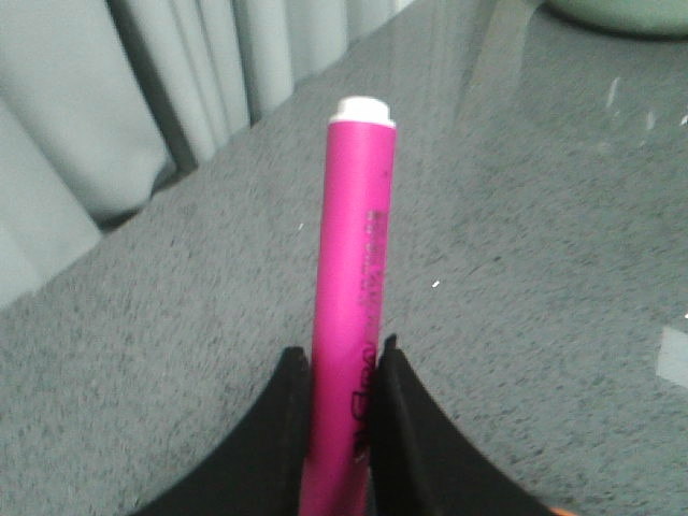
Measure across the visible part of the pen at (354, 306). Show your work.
True size ≈ 1.4 cm
Endpoints: (315, 304), (382, 309)
Apparent size = sqrt((382 - 315)^2 + (309 - 304)^2) = 67 px
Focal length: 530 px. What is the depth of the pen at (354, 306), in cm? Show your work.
Depth = focal length * true size / apparent size = 530 * 1.4 / 67 = 11.1 cm
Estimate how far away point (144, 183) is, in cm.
45.4
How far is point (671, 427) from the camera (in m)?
0.276
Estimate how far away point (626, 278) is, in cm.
35.0
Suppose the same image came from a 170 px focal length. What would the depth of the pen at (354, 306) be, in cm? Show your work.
Depth = focal length * true size / apparent size = 170 * 1.4 / 67 = 3.6 cm
